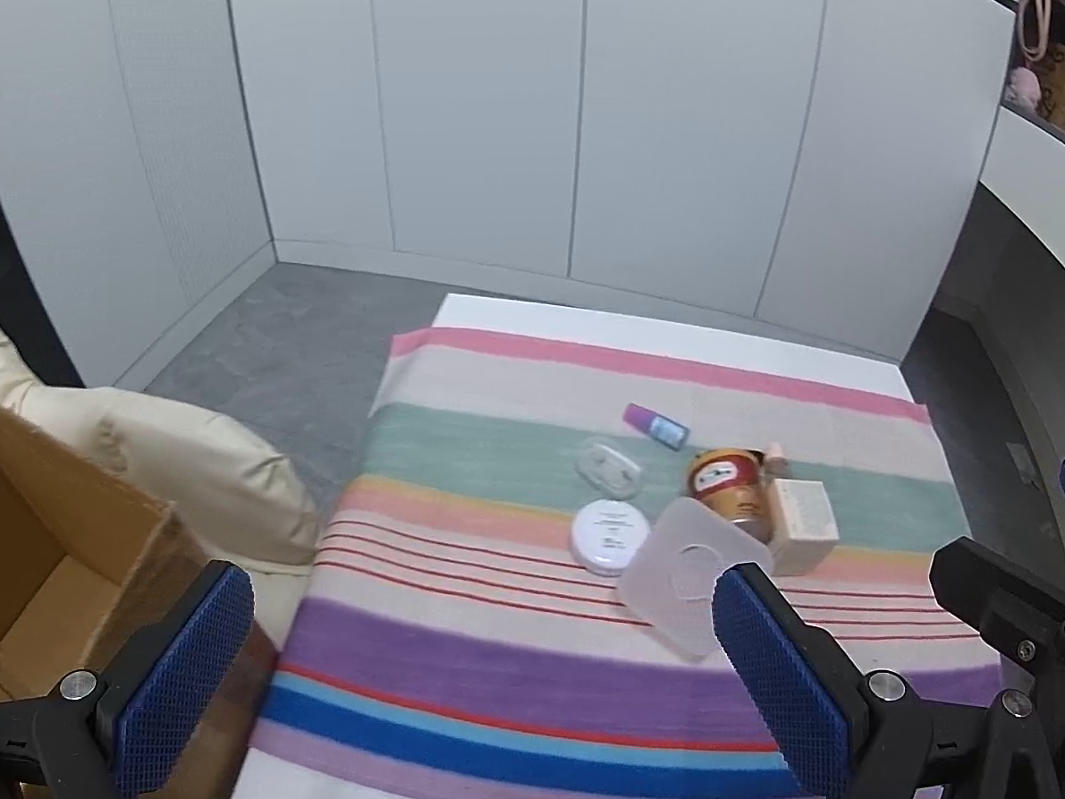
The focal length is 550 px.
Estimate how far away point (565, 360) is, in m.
0.515
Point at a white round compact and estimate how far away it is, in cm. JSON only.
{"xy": [608, 535], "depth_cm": 36.0}
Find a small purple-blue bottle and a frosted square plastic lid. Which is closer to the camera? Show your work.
Small purple-blue bottle: pixel (655, 425), depth ≈ 43.5 cm
Frosted square plastic lid: pixel (682, 589), depth ≈ 30.7 cm
Depths: 30.7 < 43.5
Closer: frosted square plastic lid
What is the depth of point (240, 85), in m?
1.182
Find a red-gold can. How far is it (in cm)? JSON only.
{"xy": [731, 486], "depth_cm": 34.3}
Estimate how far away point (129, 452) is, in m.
0.377
